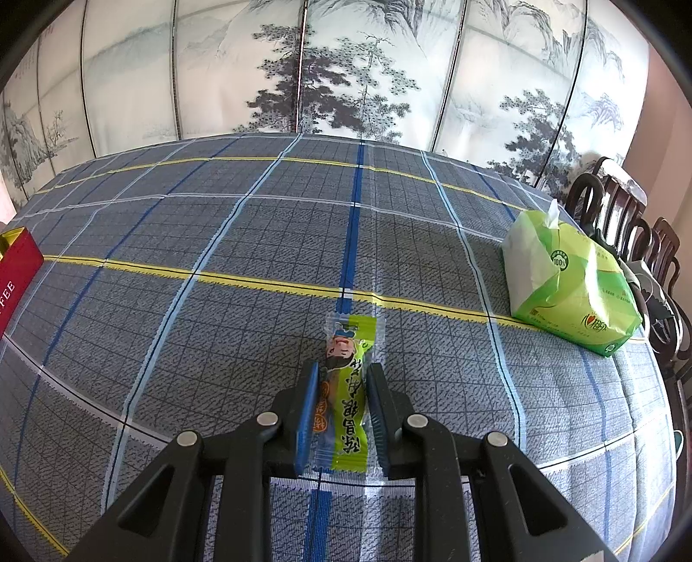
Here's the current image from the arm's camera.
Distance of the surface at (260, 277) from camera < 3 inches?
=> nope
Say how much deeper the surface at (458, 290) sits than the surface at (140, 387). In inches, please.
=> around 2.8 inches
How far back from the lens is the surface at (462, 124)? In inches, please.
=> around 29.0 inches
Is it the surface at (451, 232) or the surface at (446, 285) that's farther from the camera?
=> the surface at (451, 232)
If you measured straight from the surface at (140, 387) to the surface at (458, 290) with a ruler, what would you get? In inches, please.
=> around 8.4 inches
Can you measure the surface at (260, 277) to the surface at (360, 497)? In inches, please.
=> around 5.5 inches
